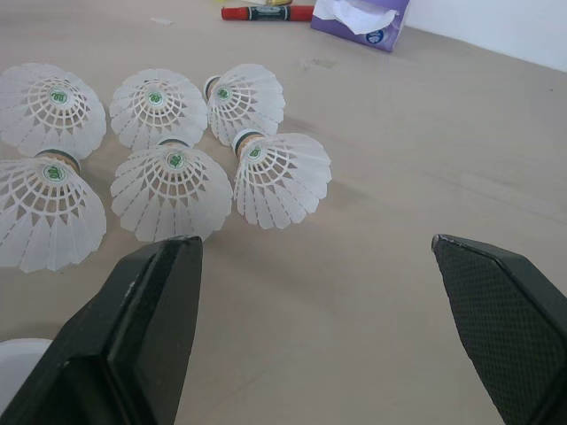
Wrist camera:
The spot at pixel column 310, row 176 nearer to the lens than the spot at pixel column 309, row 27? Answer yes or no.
Yes
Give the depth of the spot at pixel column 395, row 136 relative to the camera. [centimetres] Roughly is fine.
33 cm
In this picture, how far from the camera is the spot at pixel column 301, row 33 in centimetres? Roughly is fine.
50 cm
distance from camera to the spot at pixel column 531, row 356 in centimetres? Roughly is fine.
6 cm
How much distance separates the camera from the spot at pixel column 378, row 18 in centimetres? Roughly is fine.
45 cm
